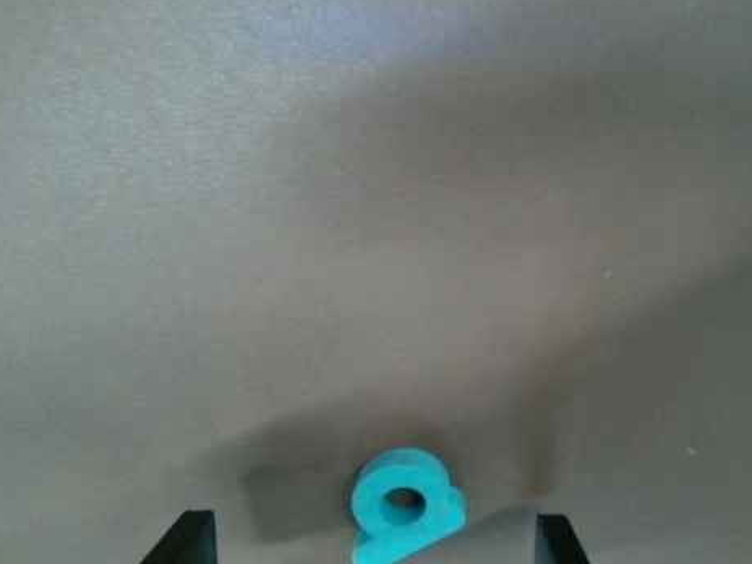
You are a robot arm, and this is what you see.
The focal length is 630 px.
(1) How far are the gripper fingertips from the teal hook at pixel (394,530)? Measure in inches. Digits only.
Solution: 0.6
